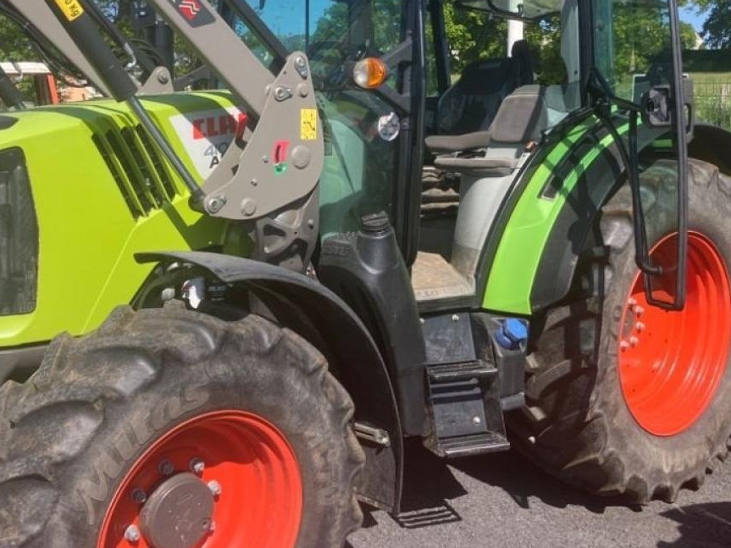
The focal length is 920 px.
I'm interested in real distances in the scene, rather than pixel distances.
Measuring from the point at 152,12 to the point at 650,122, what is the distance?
6.96 ft

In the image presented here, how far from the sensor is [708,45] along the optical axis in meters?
59.1

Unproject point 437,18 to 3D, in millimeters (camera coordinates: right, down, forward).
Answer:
(341, -1211, 4322)

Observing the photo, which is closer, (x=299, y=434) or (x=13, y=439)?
(x=13, y=439)

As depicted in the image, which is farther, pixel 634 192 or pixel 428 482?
pixel 428 482

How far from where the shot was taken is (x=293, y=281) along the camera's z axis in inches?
108

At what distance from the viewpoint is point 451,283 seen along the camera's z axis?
3684mm

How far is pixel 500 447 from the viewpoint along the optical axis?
3.38 meters

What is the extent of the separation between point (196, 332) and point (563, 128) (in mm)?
1985

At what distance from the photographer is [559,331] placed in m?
3.73

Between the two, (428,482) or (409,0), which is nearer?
(409,0)

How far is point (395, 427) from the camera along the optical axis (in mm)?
3133

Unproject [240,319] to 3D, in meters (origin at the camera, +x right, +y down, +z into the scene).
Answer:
(-0.38, 0.14, 2.78)

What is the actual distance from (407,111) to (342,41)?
1.36ft

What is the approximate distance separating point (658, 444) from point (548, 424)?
20.9 inches

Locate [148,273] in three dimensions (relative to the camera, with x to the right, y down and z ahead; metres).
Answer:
(-0.72, 0.00, 3.02)

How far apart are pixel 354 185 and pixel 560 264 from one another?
86 centimetres

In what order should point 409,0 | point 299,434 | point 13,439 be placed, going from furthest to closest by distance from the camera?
1. point 409,0
2. point 299,434
3. point 13,439

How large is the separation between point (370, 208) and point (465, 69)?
125 cm

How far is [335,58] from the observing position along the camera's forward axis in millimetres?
3556

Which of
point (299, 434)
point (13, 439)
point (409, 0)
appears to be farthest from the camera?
point (409, 0)

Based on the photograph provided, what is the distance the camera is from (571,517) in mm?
3889

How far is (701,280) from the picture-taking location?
4336 mm
